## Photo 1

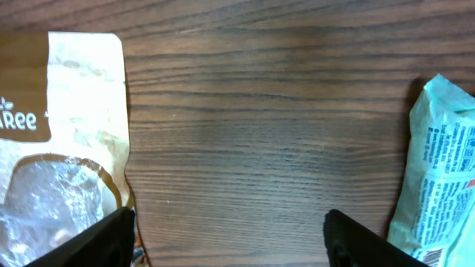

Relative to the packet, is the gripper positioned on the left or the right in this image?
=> right
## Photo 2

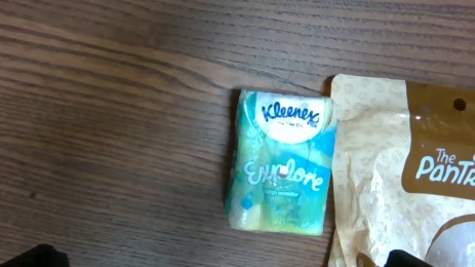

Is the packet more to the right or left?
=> right
